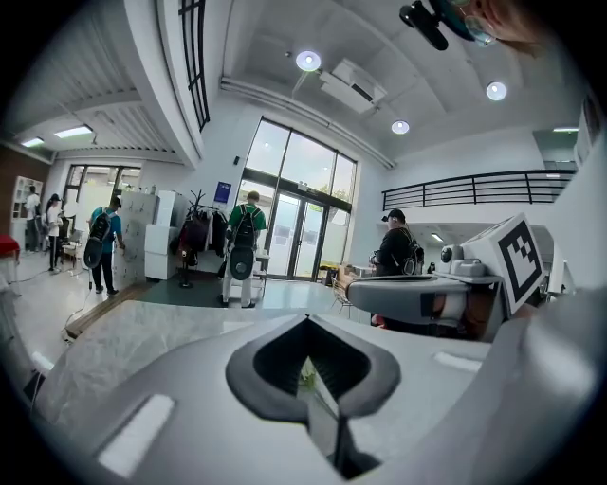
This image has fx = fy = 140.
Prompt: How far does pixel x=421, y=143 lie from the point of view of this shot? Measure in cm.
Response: About 338.0 cm.

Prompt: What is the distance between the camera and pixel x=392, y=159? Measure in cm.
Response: About 443.4 cm.

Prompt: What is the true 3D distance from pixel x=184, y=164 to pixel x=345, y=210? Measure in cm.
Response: About 449.3 cm.

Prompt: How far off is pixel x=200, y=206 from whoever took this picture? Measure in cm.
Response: About 243.0 cm.

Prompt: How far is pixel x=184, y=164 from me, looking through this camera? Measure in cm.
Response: About 225.7 cm.

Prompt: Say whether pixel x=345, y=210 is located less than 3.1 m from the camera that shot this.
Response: No.

